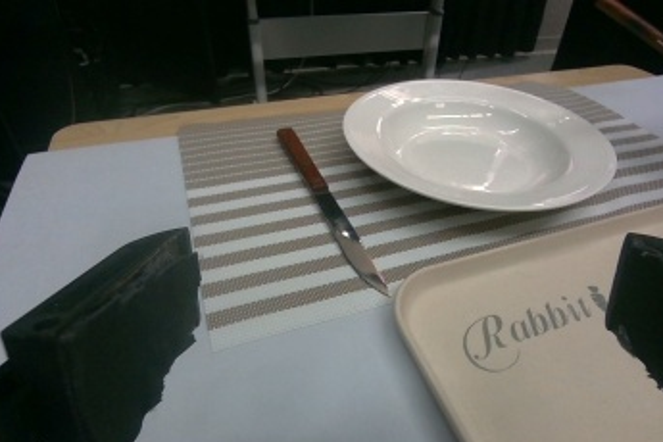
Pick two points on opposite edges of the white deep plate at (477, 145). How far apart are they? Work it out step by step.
True span ≈ 20.7 cm
Opposite edges: (344, 118), (613, 172)
Span in pixels = √((613 - 344)² + (172 - 118)²) = 274 px
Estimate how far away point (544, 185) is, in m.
0.312
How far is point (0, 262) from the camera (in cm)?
25.3
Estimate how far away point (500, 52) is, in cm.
251.4
